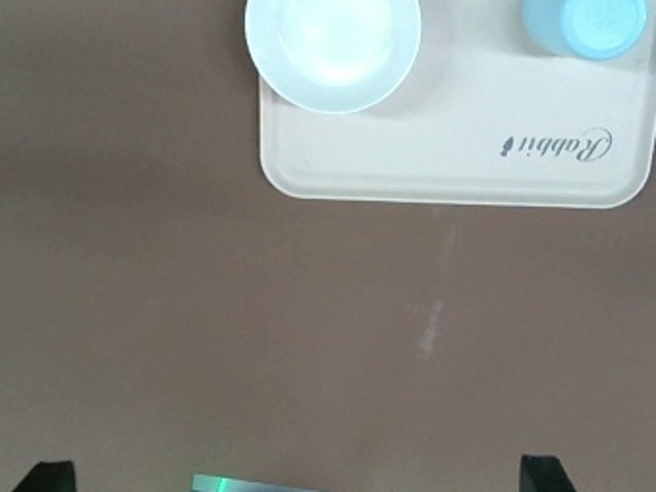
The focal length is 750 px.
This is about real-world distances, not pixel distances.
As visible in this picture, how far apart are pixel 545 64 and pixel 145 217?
0.342m

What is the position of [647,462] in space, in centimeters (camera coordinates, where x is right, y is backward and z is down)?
(29.6, -69.8, 19.9)

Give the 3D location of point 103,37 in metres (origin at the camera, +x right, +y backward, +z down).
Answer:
(-0.172, -0.565, -0.160)

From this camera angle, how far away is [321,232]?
2.038 feet

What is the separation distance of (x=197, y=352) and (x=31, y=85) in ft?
0.863

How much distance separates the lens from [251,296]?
2.123ft

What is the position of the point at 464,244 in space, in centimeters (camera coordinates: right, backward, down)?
(11.3, -62.0, -0.2)

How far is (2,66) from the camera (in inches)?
22.71

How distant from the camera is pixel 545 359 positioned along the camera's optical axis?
25.99 inches

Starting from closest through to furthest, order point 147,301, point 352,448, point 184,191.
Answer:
point 184,191 < point 147,301 < point 352,448

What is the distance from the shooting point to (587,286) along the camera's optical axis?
0.631 metres

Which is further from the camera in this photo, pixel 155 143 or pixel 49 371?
pixel 49 371

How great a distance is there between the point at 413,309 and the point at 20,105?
1.187 ft

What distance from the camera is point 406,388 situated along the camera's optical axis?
677 millimetres

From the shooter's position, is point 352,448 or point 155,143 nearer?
point 155,143

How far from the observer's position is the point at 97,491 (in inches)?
29.01

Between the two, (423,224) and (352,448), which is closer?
(423,224)

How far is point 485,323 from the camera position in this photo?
64.8 cm

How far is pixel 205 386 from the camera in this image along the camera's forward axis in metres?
0.685

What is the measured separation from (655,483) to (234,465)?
15.52 inches

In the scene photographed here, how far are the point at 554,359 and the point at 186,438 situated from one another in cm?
34.2

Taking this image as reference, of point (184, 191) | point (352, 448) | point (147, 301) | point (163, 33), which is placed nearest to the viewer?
point (163, 33)

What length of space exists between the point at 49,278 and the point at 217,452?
22.2 centimetres
